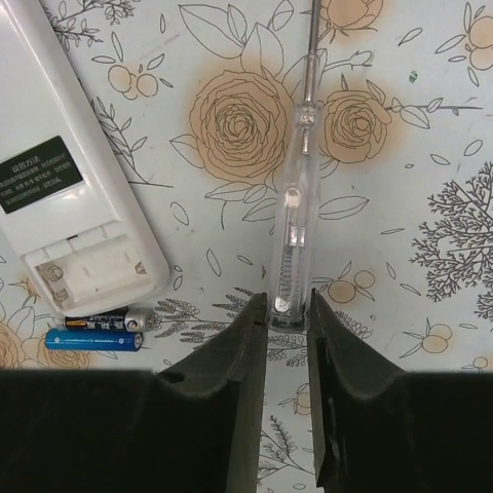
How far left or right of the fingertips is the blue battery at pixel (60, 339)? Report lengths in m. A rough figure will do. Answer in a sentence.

The left/right displacement of the blue battery at pixel (60, 339) relative to the tool tip is 0.10 metres to the left.

